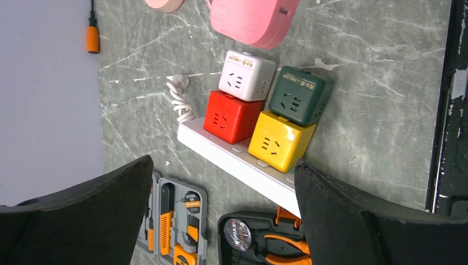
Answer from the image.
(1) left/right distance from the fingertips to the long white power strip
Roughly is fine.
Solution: About 2 inches to the right.
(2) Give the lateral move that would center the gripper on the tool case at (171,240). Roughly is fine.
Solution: Looks like 5 inches to the left.
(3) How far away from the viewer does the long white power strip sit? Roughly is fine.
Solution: The camera is 11 inches from the long white power strip.
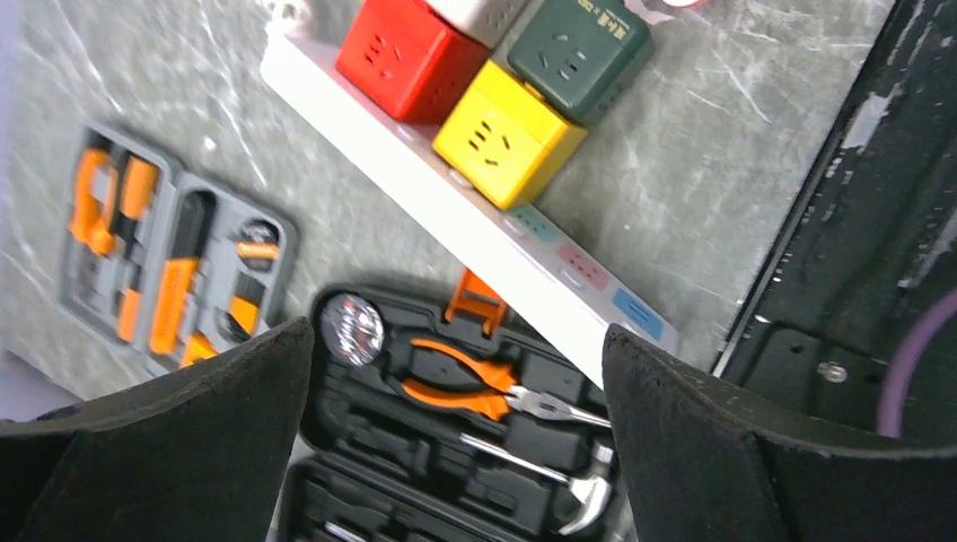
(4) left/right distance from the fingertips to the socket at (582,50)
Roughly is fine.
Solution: About 2 inches to the right.
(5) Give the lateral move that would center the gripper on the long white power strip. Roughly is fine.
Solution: Looks like 1 inch to the right.
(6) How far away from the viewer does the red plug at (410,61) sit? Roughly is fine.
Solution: The camera is 11 inches from the red plug at (410,61).
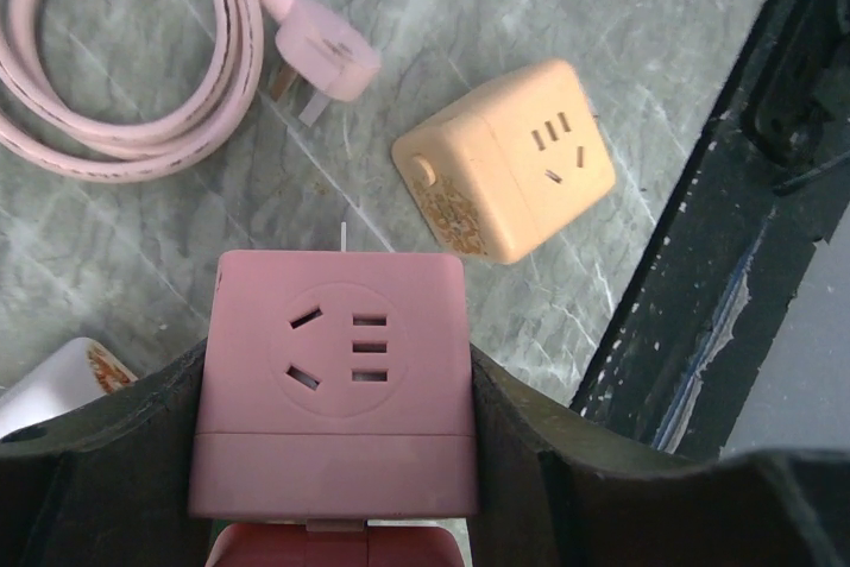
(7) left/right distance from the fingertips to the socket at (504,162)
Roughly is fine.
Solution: About 2 inches to the right.
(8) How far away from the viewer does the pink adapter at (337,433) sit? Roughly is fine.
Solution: The camera is 4 inches from the pink adapter at (337,433).
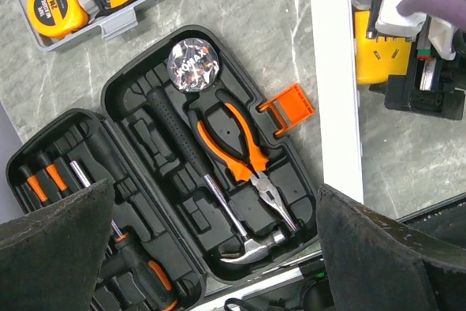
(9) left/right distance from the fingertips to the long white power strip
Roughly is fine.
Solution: About 4 inches to the right.
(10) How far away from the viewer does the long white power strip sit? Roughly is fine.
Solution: The camera is 11 inches from the long white power strip.
